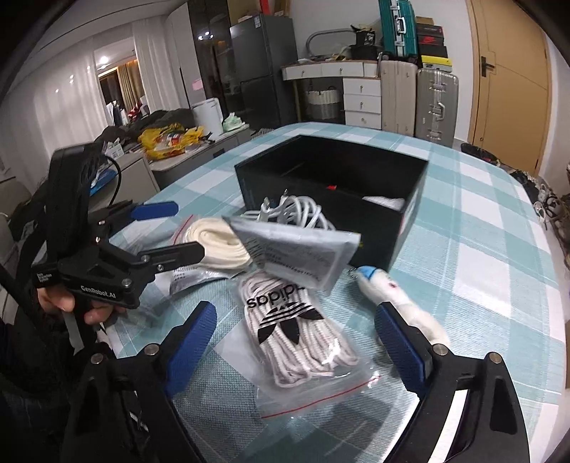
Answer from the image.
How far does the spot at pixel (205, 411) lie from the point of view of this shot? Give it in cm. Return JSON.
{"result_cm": 11.3}
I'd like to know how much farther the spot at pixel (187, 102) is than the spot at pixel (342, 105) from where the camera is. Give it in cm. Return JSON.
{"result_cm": 78.5}
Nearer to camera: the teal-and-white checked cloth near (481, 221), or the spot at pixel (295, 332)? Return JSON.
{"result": "spot at pixel (295, 332)"}
